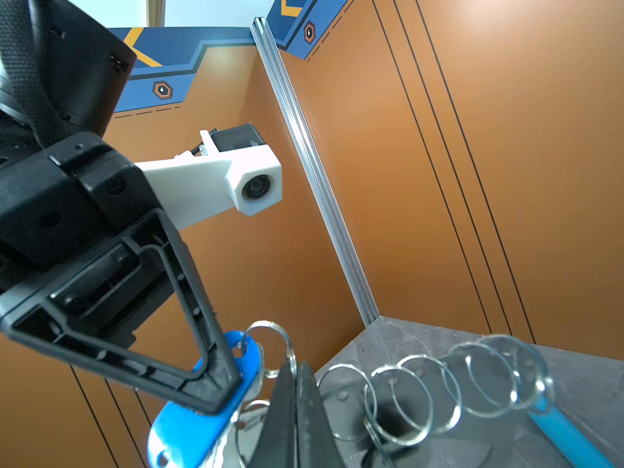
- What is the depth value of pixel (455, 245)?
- 58.9 centimetres.
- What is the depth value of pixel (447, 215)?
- 57.7 centimetres.
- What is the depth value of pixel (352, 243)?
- 84.4 centimetres.
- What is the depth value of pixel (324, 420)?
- 6.9 centimetres.
